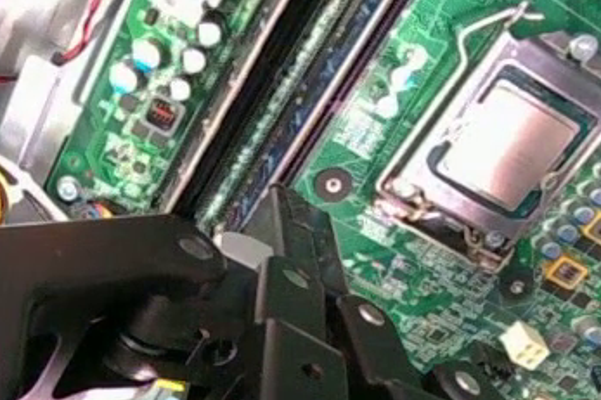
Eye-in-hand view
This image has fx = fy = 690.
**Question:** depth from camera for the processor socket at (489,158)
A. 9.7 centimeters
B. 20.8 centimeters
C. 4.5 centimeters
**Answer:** B. 20.8 centimeters

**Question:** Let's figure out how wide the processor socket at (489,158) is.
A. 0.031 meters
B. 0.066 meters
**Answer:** B. 0.066 meters

